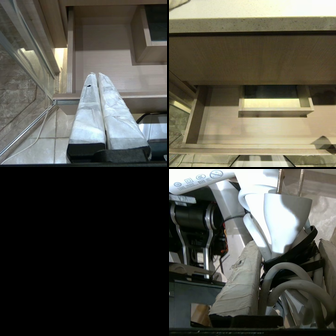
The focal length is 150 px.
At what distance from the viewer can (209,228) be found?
23.84 inches

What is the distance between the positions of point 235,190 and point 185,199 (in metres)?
0.19

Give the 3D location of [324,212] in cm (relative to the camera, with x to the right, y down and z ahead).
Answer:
(31.8, -17.8, 60.9)

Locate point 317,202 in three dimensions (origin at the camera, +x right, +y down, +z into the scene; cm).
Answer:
(27.7, -21.7, 59.1)

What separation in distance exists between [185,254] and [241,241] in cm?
30.4

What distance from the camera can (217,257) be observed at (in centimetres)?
73.9

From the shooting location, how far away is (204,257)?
712mm

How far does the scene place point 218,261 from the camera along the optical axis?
29.29 inches

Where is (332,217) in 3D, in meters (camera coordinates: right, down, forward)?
(0.357, -0.160, 0.612)

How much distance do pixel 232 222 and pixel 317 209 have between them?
1.222 feet

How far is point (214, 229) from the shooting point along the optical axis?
618 mm

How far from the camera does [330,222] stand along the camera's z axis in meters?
0.63

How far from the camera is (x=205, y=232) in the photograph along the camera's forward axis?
2.111ft

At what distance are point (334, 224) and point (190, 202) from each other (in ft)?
1.95

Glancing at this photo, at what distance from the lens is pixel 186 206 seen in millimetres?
587

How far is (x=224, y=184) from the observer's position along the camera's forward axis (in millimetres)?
460
